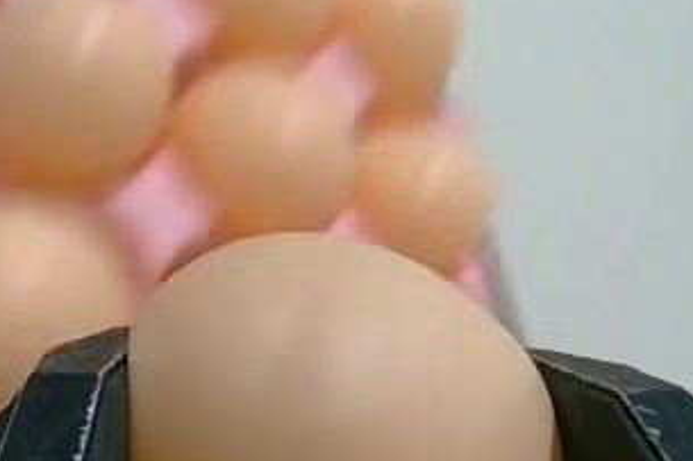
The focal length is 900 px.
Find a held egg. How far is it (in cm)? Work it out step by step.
Position in the image: (339, 441)
Edge pixels: (132, 443), (557, 443)
Size in the image = 557 - 132 = 425 px
Physical size ~ 4.1 cm
Depth = focal length * physical size / size in the image = 900 * 4.1 / 425 = 8.7 cm
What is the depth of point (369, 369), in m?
0.082
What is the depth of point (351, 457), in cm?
7.9
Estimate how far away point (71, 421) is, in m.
0.074
